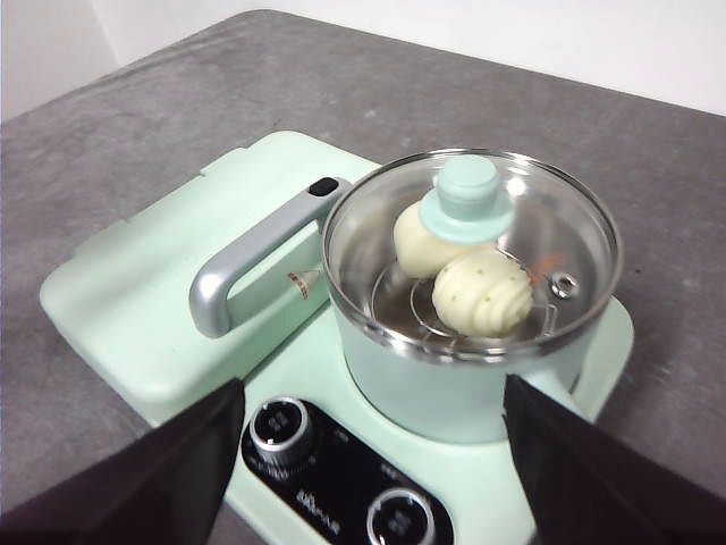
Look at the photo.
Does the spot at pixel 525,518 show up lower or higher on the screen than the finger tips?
In the picture, the spot at pixel 525,518 appears lower than the finger tips.
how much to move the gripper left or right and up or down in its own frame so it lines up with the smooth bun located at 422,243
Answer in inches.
To center the smooth bun located at 422,243 on the tool axis, the gripper moves 1.2 inches right and 1.0 inches down.
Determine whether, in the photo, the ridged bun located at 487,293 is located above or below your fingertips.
In the photo, the ridged bun located at 487,293 is above the fingertips.
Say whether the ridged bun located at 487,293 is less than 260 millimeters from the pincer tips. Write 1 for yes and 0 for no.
1
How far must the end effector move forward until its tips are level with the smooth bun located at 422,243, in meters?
About 0.194 meters along the axis.
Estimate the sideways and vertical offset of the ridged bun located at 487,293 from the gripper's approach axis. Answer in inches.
The gripper should go 2.4 inches right and 1.6 inches down.
